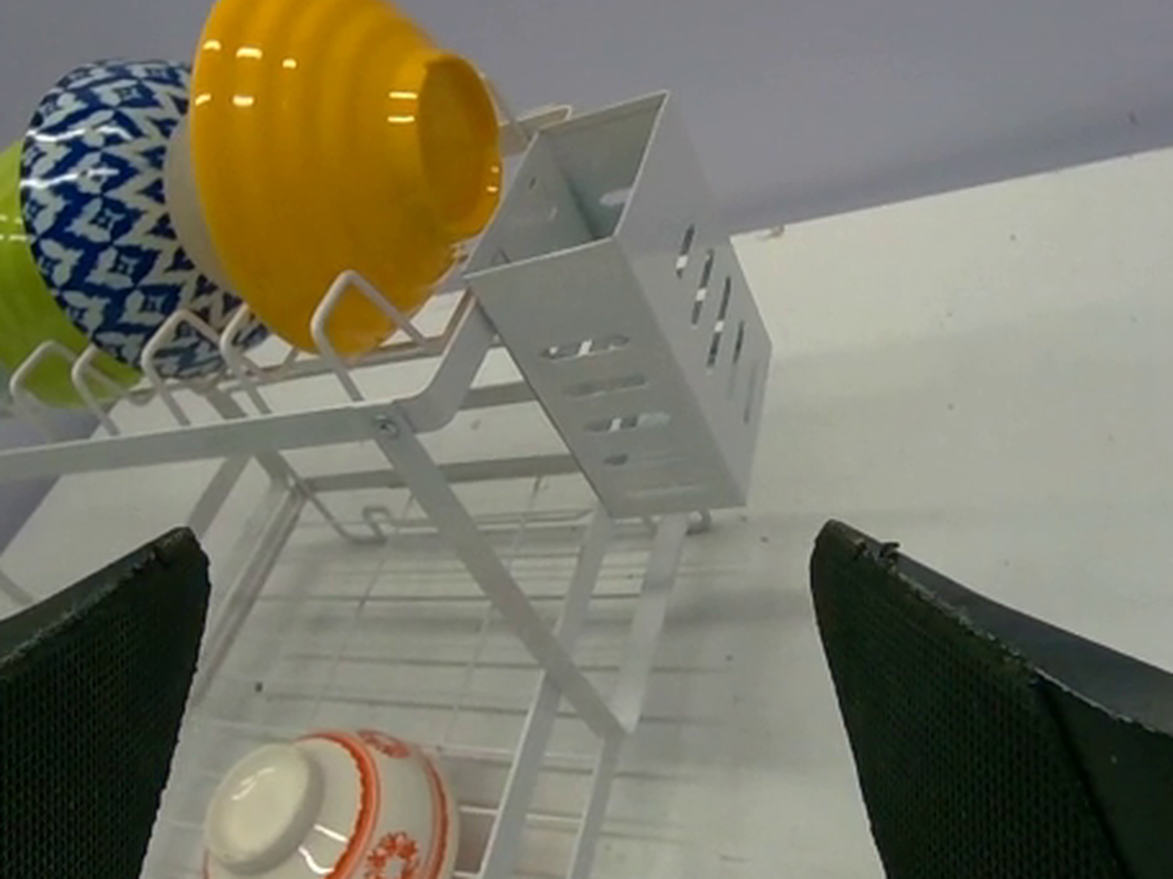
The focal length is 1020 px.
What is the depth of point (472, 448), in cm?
64.5
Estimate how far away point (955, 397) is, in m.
0.509
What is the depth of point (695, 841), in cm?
40.4
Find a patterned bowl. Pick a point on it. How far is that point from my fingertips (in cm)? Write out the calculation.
Where the fingertips would meet: pixel (509, 525), depth ≈ 14.9 cm
Patterned bowl: pixel (320, 864), depth ≈ 37.0 cm
Forward = object depth - fingertip depth = 37.0 - 14.9 = 22.1 cm
Right of the fingertips ≈ -7.2 cm
Down from the fingertips ≈ 15.2 cm
Distance = sqrt(forward^2 + right^2 + down^2) = sqrt(22.1^2 + (-7.2)^2 + 15.2^2) = 27.8 cm
